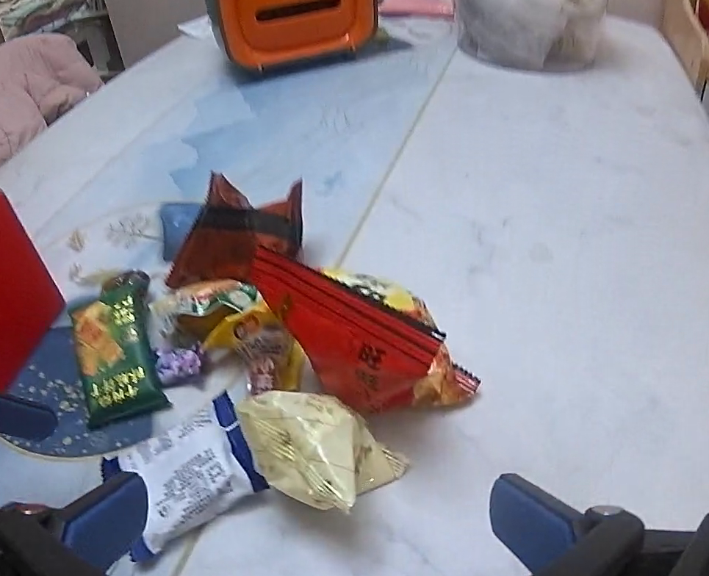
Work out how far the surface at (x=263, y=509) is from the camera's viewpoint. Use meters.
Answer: 0.248
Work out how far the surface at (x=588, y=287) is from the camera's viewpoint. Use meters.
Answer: 0.338
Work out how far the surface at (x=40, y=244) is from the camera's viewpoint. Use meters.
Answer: 0.430
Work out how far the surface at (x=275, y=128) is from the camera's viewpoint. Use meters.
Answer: 0.526
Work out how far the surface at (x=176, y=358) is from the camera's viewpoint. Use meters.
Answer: 0.308
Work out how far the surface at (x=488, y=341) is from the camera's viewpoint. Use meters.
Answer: 0.313
